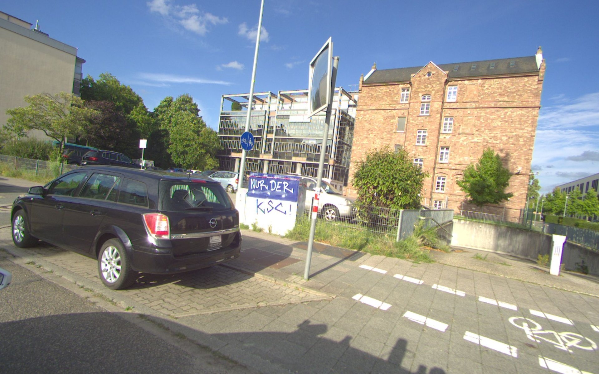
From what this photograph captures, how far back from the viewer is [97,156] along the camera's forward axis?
67.8ft

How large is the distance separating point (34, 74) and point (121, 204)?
160 ft

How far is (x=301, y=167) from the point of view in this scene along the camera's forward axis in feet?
170

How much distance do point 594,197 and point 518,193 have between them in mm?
44592

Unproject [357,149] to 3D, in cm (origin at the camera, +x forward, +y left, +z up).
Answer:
(4663, -856, 676)

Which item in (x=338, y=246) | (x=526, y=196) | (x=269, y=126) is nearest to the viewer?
(x=338, y=246)

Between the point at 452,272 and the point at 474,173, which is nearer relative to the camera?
the point at 452,272

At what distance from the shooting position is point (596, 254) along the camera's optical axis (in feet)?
42.8

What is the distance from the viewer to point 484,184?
30493 mm

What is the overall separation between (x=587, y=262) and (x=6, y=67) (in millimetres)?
55509

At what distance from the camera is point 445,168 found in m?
40.3

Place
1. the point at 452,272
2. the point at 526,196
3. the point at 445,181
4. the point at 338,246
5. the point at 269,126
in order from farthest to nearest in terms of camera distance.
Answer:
1. the point at 269,126
2. the point at 445,181
3. the point at 526,196
4. the point at 338,246
5. the point at 452,272

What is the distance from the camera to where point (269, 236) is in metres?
8.30

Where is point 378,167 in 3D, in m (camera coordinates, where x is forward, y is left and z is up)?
(9.70, -2.46, 0.84)

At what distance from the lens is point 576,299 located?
562cm

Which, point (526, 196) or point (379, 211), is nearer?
point (379, 211)

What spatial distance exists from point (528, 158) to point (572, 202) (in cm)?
5566

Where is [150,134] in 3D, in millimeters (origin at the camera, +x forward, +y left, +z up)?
(51552, 25211, 9825)

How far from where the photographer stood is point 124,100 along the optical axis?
50.6 meters

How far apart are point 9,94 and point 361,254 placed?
160 feet

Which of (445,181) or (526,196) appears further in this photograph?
(445,181)

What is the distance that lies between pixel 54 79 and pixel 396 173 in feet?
161

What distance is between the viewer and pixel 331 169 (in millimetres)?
48599
